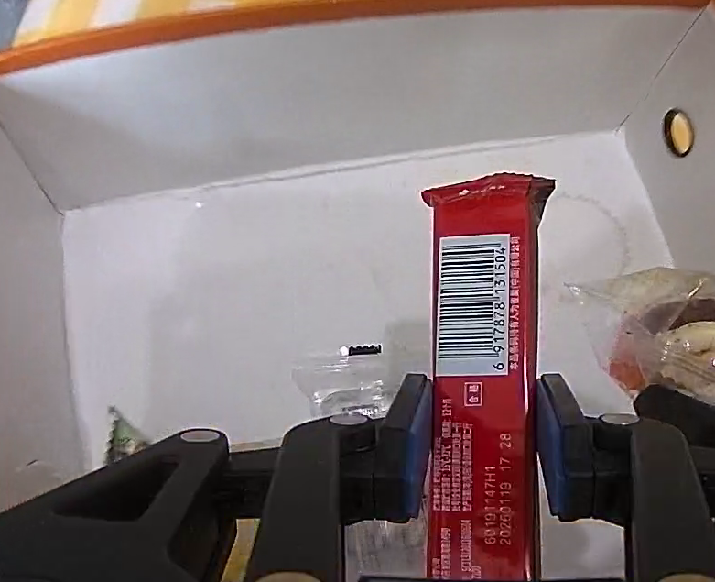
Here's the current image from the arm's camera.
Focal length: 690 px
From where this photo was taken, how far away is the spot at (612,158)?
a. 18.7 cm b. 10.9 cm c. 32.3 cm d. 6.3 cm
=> c
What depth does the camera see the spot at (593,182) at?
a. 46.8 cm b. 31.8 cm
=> b
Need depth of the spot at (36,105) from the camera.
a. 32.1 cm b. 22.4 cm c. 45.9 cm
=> b
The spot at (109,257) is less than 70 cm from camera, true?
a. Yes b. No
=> a
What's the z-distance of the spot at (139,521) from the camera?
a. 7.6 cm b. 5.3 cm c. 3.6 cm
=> a
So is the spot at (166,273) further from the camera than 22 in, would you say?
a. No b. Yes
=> a
